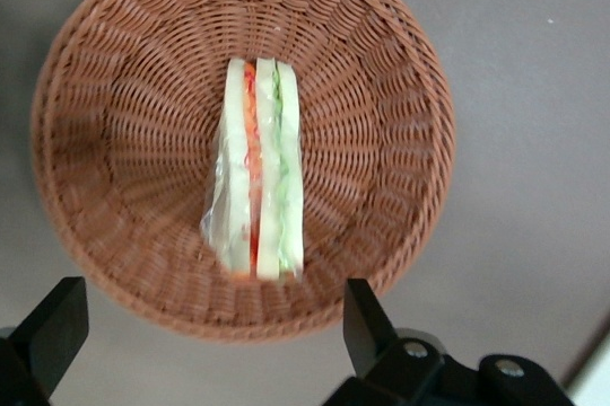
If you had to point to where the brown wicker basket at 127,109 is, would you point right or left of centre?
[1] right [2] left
2
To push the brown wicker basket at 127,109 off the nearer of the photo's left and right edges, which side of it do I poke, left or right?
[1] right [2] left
1
